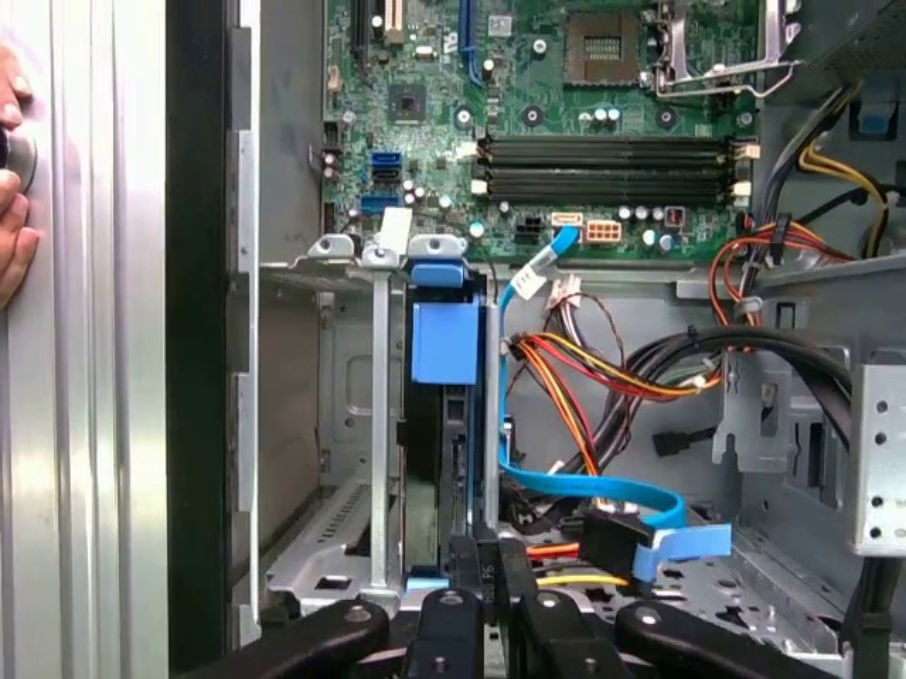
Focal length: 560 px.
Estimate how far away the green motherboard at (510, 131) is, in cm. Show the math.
True span ≈ 24.1 cm
Edges: (326, 131), (755, 131)
Apparent span = 755 - 326 = 429 px
Depth = focal length · true span / apparent span = 560 · 24.1 / 429 = 31.5 cm
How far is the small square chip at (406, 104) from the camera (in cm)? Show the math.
True span ≈ 2.2 cm
Edges: (406, 84), (406, 123)
Apparent span = 123 - 84 = 39 px
Depth = focal length · true span / apparent span = 560 · 2.2 / 39 = 31.6 cm
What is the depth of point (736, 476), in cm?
33.4
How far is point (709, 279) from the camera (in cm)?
30.4
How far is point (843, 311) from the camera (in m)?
0.235
